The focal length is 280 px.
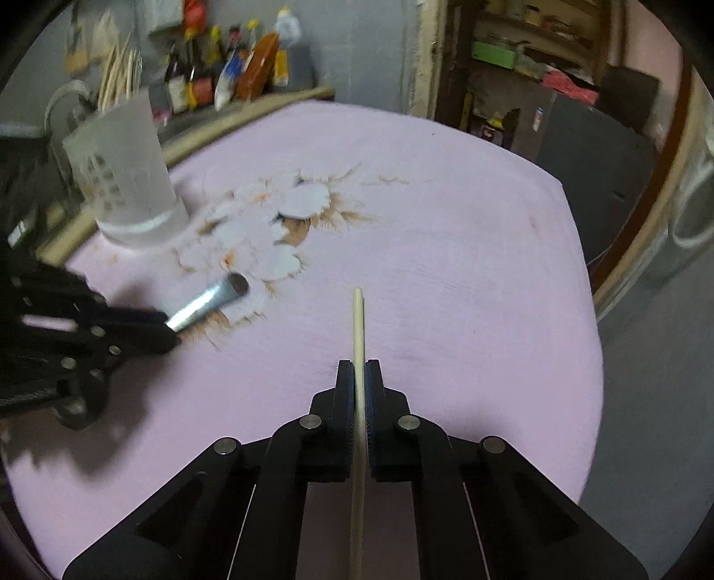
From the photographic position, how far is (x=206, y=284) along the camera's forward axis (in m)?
0.16

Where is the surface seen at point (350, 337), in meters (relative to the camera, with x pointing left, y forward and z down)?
(0.002, 0.140, 0.020)

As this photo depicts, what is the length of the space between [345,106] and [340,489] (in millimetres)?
498

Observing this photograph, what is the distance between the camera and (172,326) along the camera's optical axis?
0.449 ft

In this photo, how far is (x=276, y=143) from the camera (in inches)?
11.62

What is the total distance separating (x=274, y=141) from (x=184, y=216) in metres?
0.17

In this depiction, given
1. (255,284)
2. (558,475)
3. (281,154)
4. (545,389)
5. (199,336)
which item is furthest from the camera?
(281,154)

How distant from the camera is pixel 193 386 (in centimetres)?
12.0

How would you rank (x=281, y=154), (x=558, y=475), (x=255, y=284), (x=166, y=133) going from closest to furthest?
(x=558, y=475)
(x=255, y=284)
(x=281, y=154)
(x=166, y=133)

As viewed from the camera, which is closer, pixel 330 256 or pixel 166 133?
pixel 330 256

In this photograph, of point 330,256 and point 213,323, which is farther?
point 330,256

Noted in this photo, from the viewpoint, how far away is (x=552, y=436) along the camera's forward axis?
0.322 ft

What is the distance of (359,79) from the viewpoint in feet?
1.71

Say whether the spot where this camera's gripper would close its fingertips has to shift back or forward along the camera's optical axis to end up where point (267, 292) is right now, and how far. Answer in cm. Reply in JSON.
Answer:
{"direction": "forward", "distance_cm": 2.9}

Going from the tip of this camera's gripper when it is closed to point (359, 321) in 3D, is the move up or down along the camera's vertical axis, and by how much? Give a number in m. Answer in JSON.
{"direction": "up", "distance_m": 0.024}

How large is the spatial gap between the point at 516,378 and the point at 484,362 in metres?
0.02

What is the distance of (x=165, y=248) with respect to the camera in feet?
0.60

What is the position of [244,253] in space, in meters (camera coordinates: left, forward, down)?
(0.074, 0.175, -0.030)

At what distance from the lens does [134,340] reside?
0.354 ft

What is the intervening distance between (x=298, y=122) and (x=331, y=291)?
1.056ft

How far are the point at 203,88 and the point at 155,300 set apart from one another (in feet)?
2.30

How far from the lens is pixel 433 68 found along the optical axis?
447mm

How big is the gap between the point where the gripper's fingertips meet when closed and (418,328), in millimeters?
40

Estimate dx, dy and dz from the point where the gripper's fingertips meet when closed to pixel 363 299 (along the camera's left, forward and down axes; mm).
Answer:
(-4, 24, -36)

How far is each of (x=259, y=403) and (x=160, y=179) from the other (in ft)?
0.62

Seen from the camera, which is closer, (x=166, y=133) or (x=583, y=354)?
(x=583, y=354)

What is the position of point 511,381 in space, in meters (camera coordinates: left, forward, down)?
(-0.081, 0.120, 0.043)
